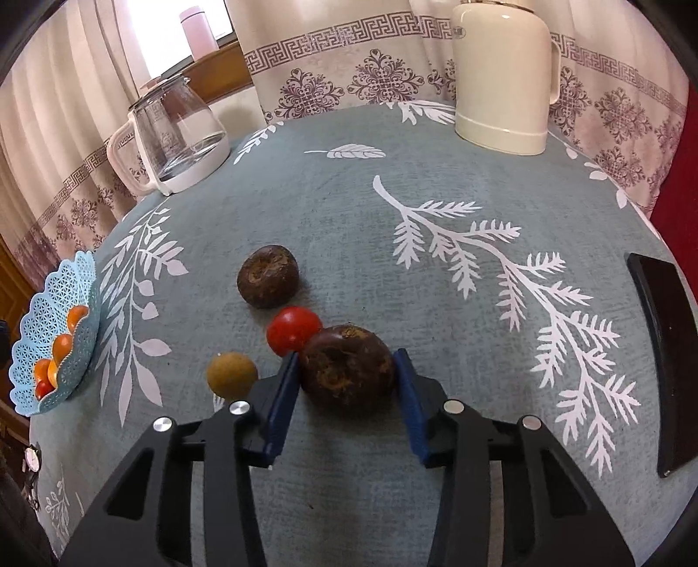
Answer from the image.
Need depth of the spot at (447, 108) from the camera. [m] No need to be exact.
About 0.34 m.

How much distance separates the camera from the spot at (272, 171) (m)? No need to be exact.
0.29 m or so.

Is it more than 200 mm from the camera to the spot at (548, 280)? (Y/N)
N

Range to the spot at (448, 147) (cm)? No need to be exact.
26 cm.

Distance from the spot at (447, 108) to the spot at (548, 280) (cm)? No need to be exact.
Best guess: 35 cm.

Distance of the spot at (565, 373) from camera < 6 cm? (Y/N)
N

